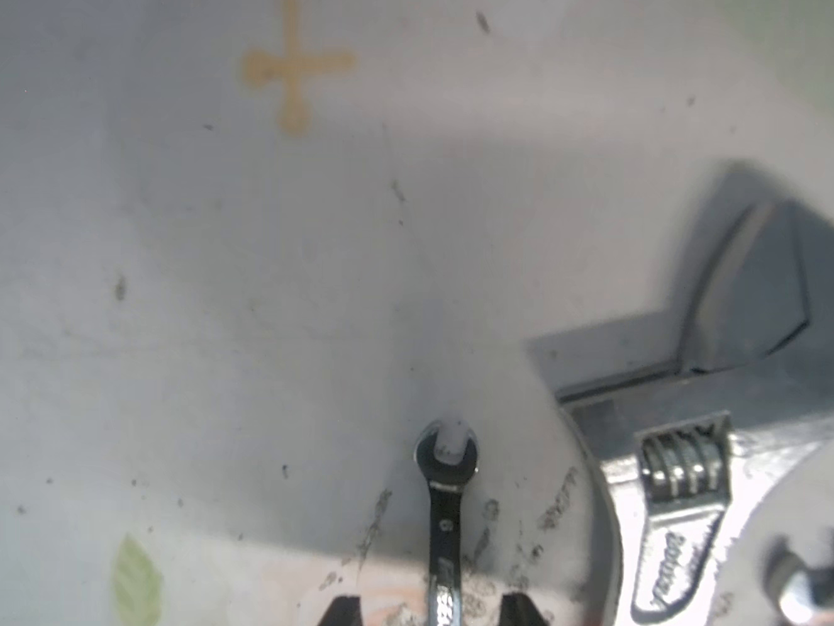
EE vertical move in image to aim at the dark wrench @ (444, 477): up
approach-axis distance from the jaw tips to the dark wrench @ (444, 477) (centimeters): 1.6
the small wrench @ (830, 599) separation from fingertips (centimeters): 9.2
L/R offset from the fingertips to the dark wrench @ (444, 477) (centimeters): 0.4 right
